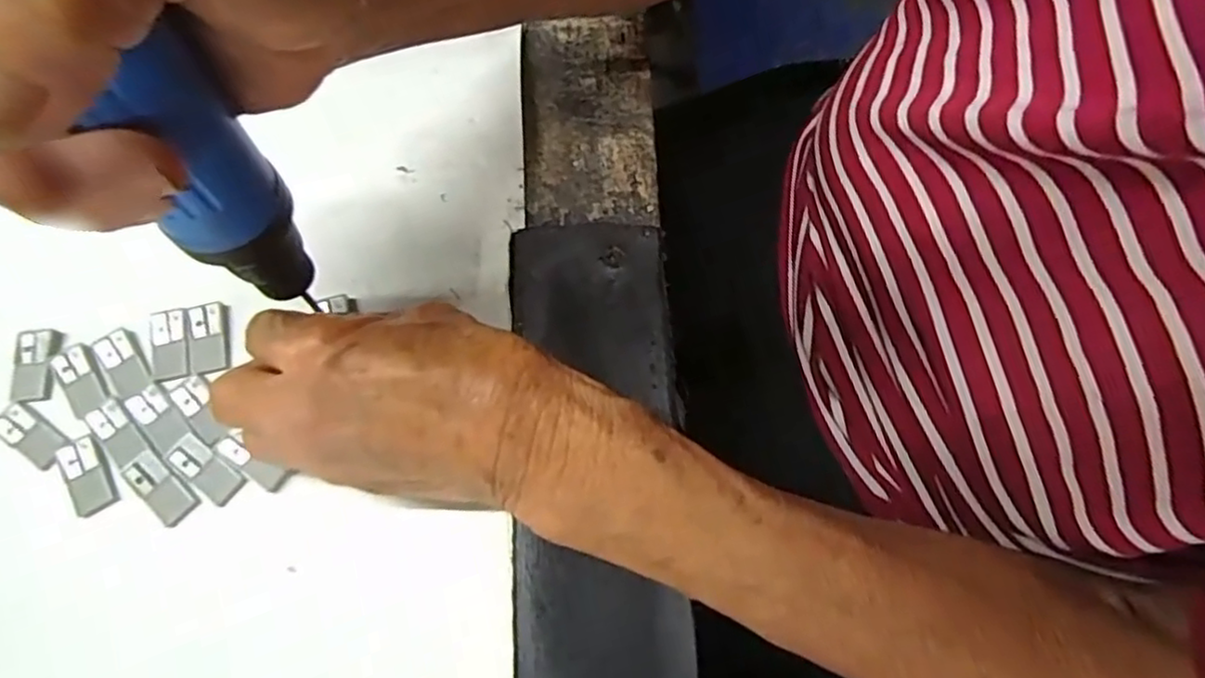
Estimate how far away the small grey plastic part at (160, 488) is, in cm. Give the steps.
Opposite edges: (131, 459), (185, 516)
Real span ≈ 2.8 cm
Apparent span = √((185 − 131)² + (516 − 459)²) = 79 px
Focal length ≈ 660 px
Depth = focal length × real span ÷ apparent span = 660 × 2.8 ÷ 79 = 23.4 cm
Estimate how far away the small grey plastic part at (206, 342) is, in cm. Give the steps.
Opposite edges: (207, 303), (211, 373)
Real span ≈ 2.7 cm
Apparent span = √((211 − 207)² + (373 − 303)²) = 70 px
Depth = focal length × real span ÷ apparent span = 660 × 2.7 ÷ 70 = 25.5 cm
